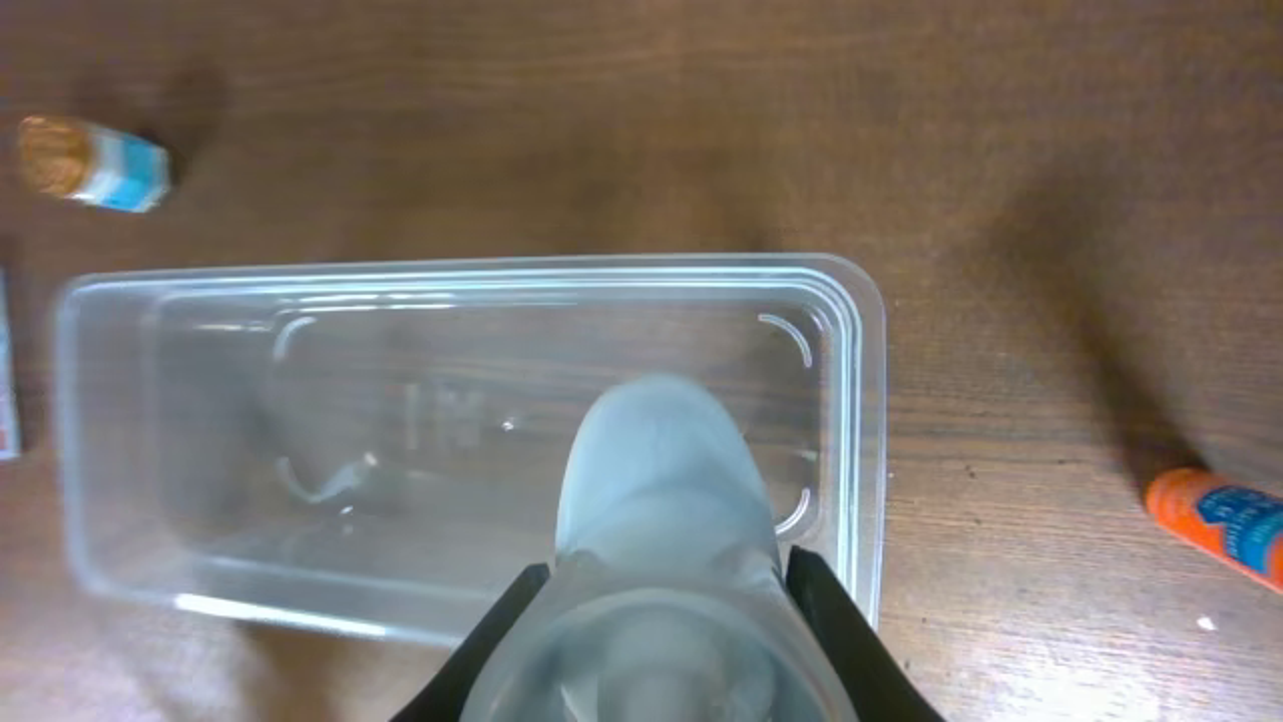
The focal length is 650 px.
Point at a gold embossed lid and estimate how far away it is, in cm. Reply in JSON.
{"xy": [55, 147], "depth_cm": 32.2}
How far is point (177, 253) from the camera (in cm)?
36.4
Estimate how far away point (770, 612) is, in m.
0.077
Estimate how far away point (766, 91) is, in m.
0.284
